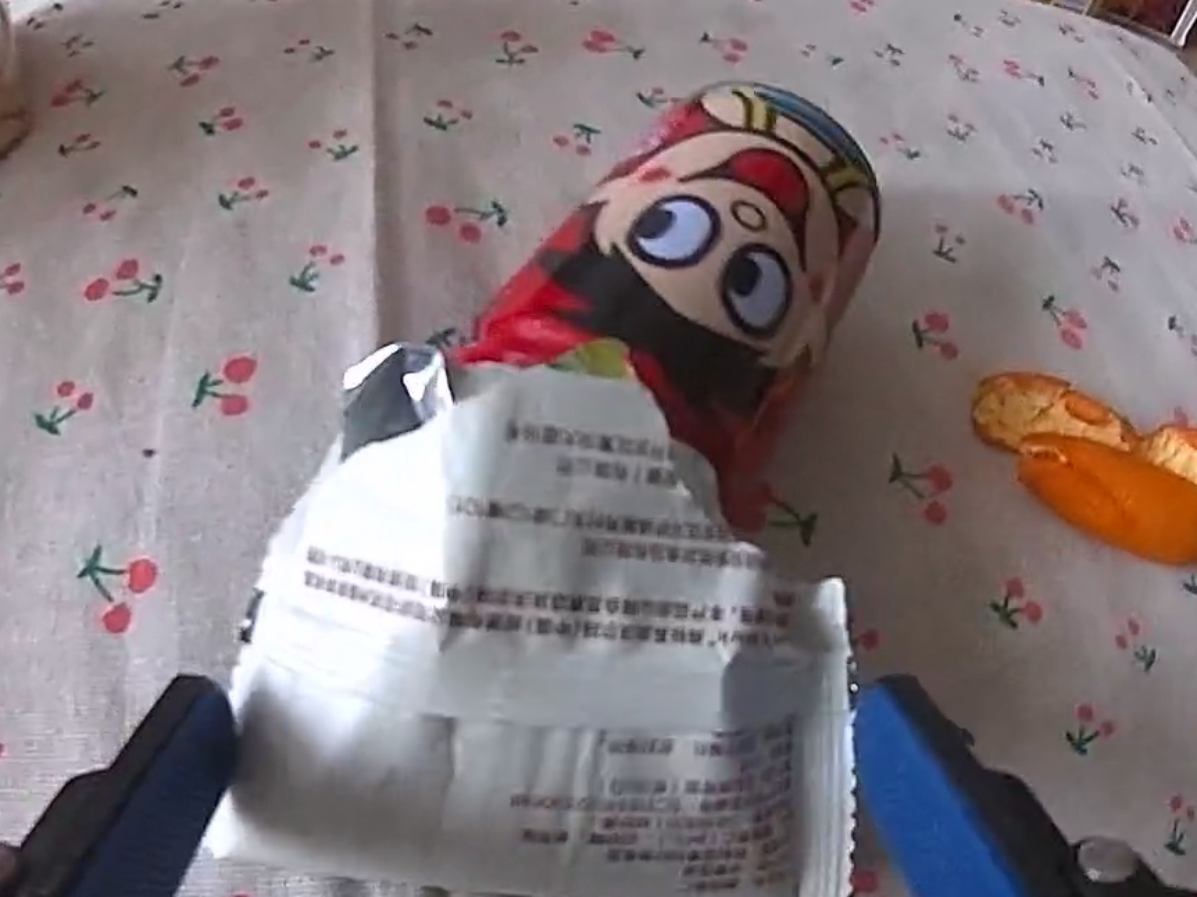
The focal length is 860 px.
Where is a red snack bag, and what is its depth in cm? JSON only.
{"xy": [718, 253], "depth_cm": 12.1}
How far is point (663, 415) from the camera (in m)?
0.10
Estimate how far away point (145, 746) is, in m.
0.09
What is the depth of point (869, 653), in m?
0.14
